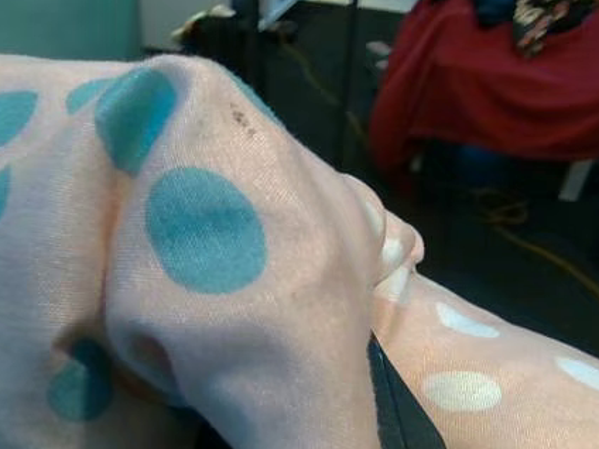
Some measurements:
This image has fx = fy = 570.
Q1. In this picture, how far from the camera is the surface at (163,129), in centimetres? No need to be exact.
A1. approx. 6 centimetres

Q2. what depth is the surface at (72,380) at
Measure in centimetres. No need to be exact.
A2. approx. 7 centimetres

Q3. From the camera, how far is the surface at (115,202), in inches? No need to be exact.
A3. approx. 3 inches

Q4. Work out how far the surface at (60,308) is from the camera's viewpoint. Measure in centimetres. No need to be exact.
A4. approx. 6 centimetres

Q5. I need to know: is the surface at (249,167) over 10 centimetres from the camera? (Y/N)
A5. N

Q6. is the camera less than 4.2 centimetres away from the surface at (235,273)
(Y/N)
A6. N

